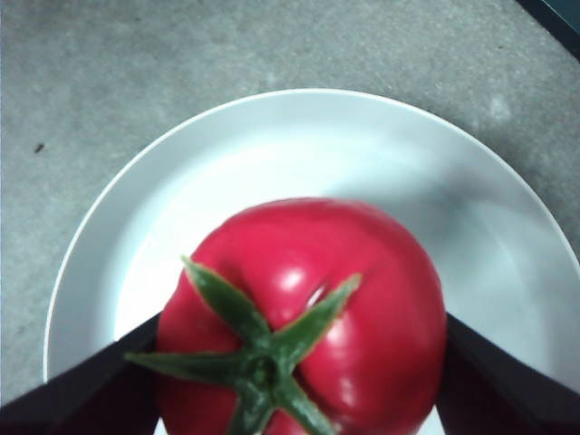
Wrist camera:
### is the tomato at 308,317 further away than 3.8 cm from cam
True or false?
True

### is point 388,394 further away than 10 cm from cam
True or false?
False

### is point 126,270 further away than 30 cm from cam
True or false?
False

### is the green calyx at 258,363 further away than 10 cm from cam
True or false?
False

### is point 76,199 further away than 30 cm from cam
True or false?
False

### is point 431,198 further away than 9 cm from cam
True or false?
True

